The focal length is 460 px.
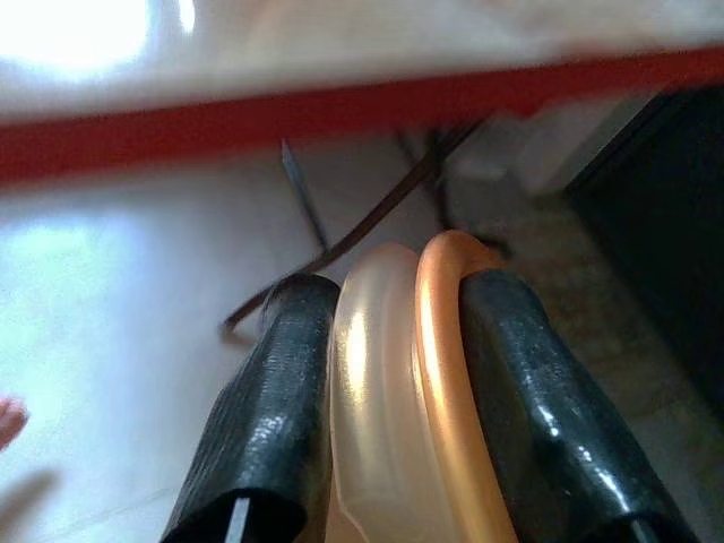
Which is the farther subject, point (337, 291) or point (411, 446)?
point (337, 291)

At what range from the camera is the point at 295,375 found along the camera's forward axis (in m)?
0.065

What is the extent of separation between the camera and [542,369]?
64 millimetres

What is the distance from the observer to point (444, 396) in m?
0.067

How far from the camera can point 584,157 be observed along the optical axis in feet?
3.269

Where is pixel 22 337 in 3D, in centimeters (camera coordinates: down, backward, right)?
(11.1, -74.1, -57.3)

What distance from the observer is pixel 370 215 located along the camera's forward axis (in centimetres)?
69.0

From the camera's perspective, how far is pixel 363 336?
76 mm

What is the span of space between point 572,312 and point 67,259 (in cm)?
102.8

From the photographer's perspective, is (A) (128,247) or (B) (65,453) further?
(A) (128,247)

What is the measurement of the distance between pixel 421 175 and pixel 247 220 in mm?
444

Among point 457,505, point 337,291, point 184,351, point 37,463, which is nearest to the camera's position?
point 457,505

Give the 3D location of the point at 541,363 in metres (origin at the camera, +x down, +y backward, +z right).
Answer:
(0.013, -0.065, 0.024)

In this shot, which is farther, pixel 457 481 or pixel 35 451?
pixel 35 451

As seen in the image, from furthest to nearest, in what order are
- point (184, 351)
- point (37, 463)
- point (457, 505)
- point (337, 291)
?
point (184, 351), point (37, 463), point (337, 291), point (457, 505)

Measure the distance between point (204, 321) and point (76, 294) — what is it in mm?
228

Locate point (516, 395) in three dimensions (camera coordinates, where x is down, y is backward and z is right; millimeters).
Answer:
(17, -63, 20)

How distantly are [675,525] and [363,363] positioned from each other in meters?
0.044

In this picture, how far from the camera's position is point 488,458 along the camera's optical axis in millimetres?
66

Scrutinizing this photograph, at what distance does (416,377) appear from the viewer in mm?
72

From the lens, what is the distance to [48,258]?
32.16 inches
